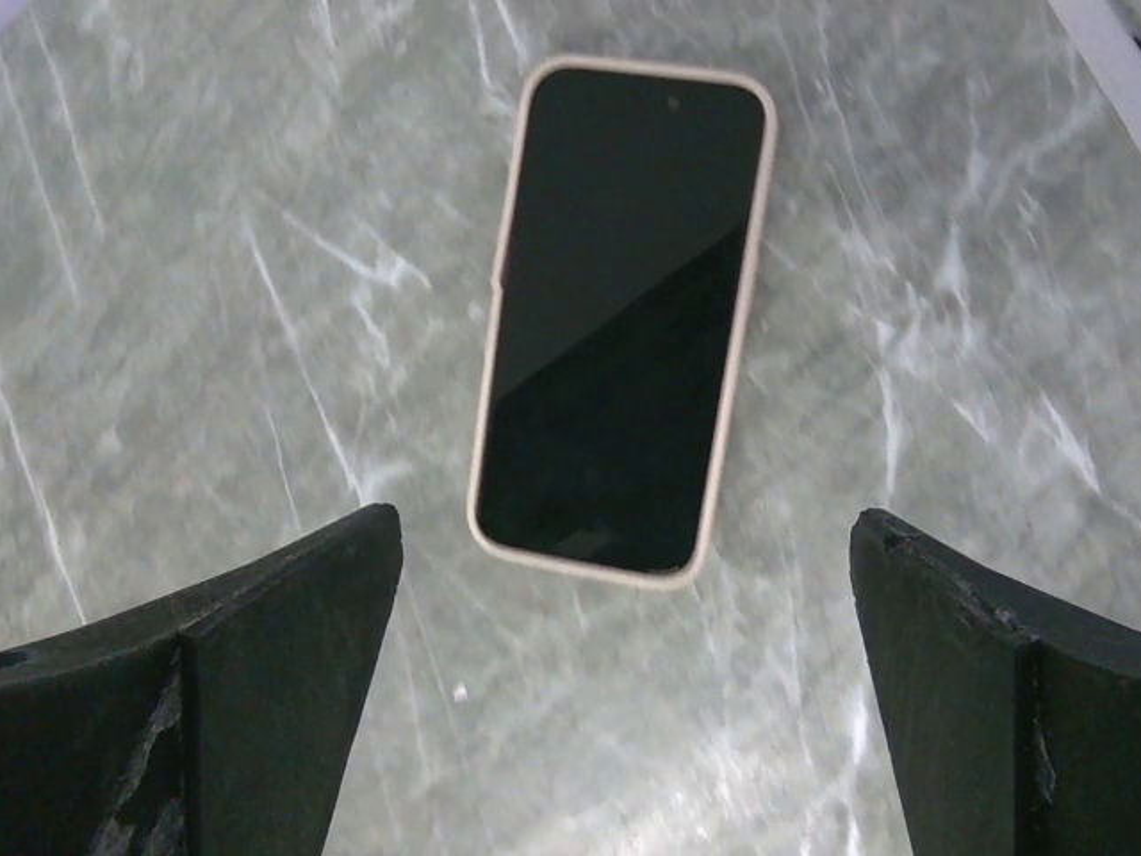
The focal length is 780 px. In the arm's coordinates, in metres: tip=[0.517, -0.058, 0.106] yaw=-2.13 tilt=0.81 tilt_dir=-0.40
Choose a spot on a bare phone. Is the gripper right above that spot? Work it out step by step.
Bare phone: at (642, 138)
Going straight down, the gripper lands at: (681, 467)
Offset right in the picture ~ -0.011 m
Offset up in the picture ~ 0.095 m
Picture right, in the arm's axes = (cos(yaw), sin(yaw)) = (cos(-2.13), sin(-2.13)) = (-0.531, -0.848)
Picture up, in the arm's axes = (-sin(yaw), cos(yaw)) = (0.848, -0.531)
Move = offset right * picture right + offset up * picture up = -0.011 * (-0.531, -0.848) + 0.095 * (0.848, -0.531) = (0.086, -0.041) m
Target = tip + move = (0.517, -0.058) + (0.086, -0.041) = (0.603, -0.099) m
Distance to move = sqrt(0.086**2 + (-0.041)**2) = 0.095 m
Lined up (within 0.02 m)? 0.095 >= 0.02, so no
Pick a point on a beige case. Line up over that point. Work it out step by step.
Beige case: at (653, 580)
Going straight down, the gripper lands at: (681, 467)
Offset right in the picture ~ -0.009 m
Offset up in the picture ~ -0.035 m
Picture right, in the arm's axes = (cos(yaw), sin(yaw)) = (cos(-2.13), sin(-2.13)) = (-0.531, -0.848)
Picture up, in the arm's axes = (-sin(yaw), cos(yaw)) = (0.848, -0.531)
Move = offset right * picture right + offset up * picture up = -0.009 * (-0.531, -0.848) + (-0.035) * (0.848, -0.531) = (-0.025, 0.026) m
Target = tip + move = (0.517, -0.058) + (-0.025, 0.026) = (0.492, -0.032) m
Distance to move = sqrt((-0.025)**2 + 0.026**2) = 0.036 m
Lined up before the move (within 0.02 m)? 0.036 >= 0.02, so no
